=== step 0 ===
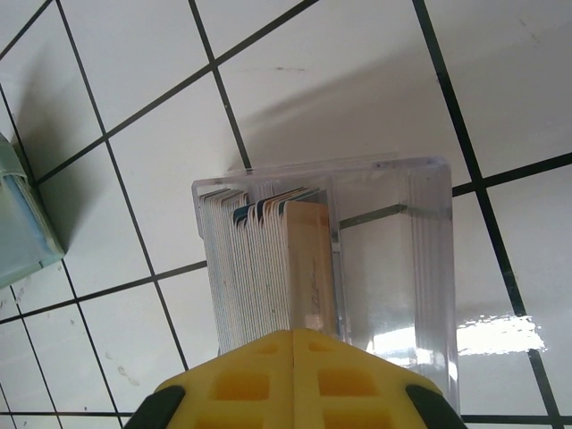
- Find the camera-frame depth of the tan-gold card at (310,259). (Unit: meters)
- 0.116 metres.
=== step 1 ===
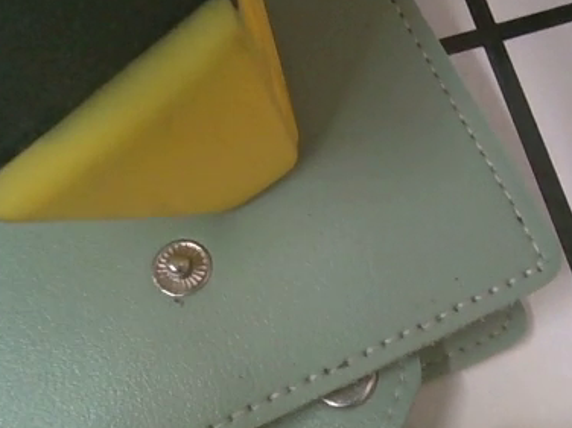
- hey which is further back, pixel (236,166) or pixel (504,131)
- Pixel (504,131).
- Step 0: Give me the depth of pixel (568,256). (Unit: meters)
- 0.129 metres.
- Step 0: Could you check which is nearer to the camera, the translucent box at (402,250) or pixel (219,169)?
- The translucent box at (402,250).
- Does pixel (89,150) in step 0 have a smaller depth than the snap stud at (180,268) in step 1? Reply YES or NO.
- NO.
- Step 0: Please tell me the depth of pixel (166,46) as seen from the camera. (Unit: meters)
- 0.198 metres.
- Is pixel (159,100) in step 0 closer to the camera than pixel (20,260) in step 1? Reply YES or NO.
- NO.
